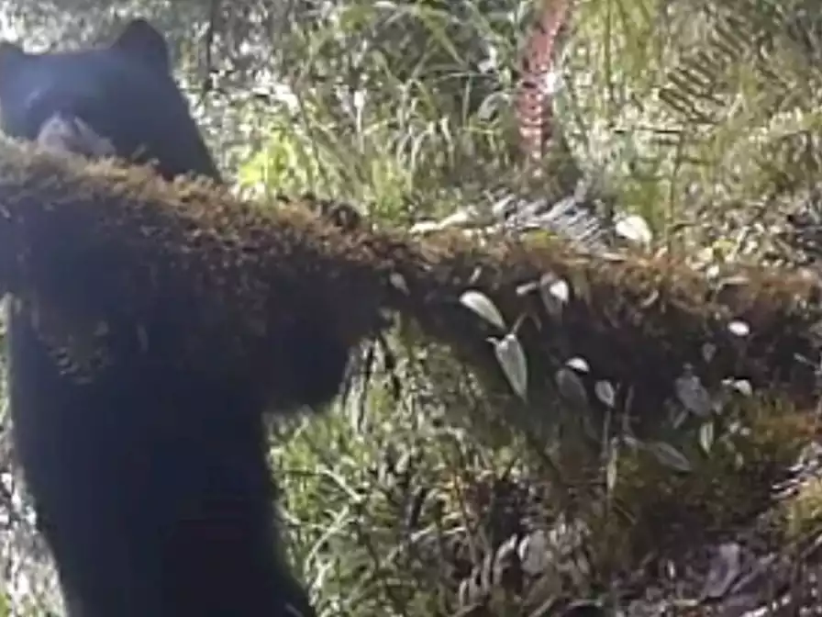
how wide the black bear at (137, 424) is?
Roughly 1.3 feet.

